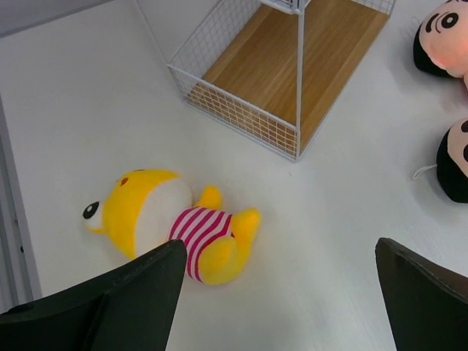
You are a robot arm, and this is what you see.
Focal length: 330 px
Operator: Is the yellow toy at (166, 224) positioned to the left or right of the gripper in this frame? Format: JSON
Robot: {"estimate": "left"}
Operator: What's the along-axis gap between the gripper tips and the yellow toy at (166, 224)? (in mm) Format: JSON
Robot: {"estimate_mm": 136}
